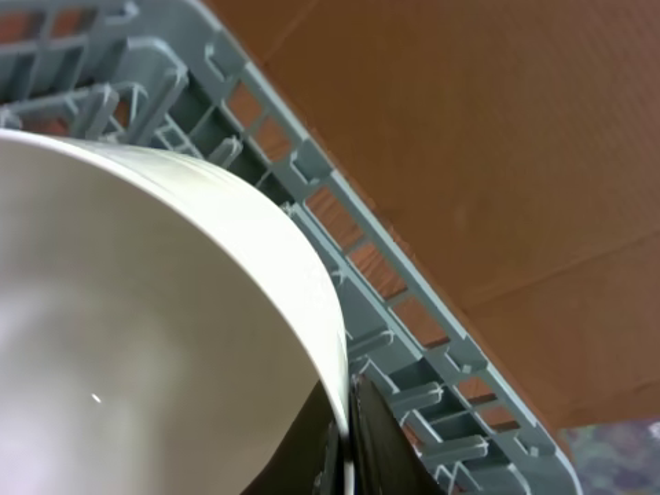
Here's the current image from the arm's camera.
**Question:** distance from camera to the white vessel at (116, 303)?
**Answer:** about 14.1 cm

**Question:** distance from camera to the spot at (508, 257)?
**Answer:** about 48.1 cm

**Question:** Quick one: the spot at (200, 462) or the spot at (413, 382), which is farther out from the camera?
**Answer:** the spot at (413, 382)

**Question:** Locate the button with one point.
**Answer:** not in view

